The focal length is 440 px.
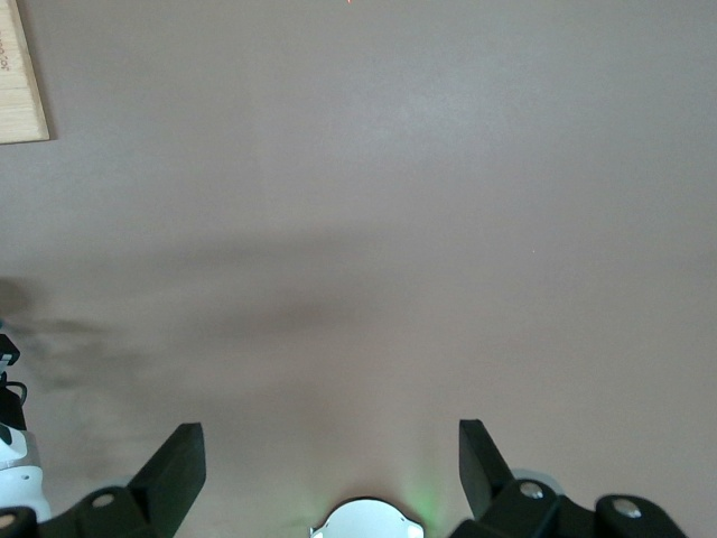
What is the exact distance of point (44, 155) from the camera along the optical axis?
0.581 metres

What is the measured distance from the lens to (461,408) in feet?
2.193

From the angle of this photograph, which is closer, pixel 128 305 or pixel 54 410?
pixel 128 305

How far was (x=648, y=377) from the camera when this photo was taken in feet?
2.142

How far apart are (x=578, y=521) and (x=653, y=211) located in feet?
2.046

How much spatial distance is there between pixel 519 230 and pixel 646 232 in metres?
0.180

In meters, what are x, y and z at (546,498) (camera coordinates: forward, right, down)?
(0.101, 0.043, 0.053)

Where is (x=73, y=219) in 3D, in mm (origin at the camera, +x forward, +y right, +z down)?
(601, -403, -72)

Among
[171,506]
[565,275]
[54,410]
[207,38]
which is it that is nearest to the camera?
[171,506]

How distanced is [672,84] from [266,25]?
52.8cm

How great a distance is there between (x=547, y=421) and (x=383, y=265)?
36.0cm

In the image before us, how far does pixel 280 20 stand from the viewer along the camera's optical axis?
0.542m

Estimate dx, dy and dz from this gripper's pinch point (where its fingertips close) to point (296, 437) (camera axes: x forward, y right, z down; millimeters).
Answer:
(518, -92, 204)

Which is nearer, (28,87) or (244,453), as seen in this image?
(28,87)

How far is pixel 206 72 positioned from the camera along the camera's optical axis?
0.556 m

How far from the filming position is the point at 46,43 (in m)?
0.549

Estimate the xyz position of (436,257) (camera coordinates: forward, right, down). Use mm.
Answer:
(612, 106, -19)

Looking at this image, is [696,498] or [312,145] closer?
[312,145]

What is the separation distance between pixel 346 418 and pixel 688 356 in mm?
524

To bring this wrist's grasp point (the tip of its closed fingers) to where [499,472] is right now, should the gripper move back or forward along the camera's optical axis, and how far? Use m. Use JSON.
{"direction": "back", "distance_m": 0.049}

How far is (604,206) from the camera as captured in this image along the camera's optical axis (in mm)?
593

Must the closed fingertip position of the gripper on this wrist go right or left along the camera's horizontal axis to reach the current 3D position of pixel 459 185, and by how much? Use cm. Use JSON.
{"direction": "right", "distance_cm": 14.5}

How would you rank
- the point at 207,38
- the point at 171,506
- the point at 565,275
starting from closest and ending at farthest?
the point at 171,506 < the point at 207,38 < the point at 565,275

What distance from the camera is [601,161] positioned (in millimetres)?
579

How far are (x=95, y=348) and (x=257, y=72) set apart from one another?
46.6 cm

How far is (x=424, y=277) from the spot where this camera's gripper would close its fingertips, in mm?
469

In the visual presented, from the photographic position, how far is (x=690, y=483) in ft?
2.283
